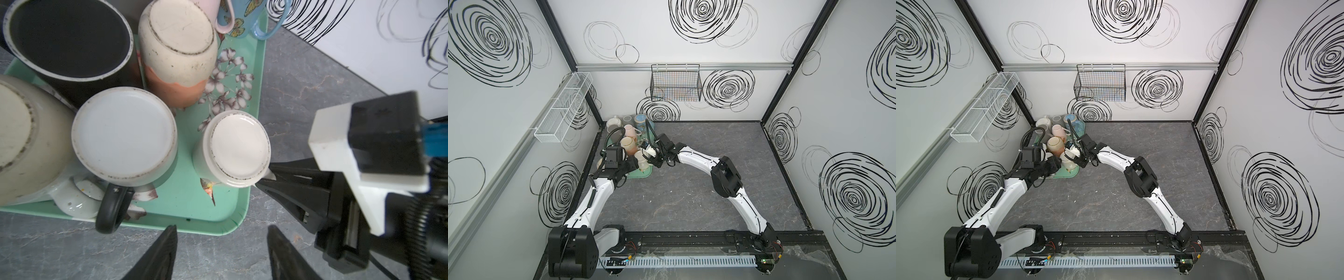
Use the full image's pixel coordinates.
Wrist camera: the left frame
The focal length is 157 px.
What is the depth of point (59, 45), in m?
0.117
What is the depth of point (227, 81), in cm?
28.3
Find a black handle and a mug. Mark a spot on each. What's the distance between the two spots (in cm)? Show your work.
Black handle: pixel (113, 210), depth ≈ 13.5 cm
Mug: pixel (240, 147), depth ≈ 16.7 cm
Offset across the image ≈ 12.2 cm
Depth offset = 16.7 - 13.5 = 3.2 cm
Straight-line distance = √(offset across the image² + depth offset²) = √(12.2² + 3.2²) = 12.6 cm
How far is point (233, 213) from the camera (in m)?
0.234
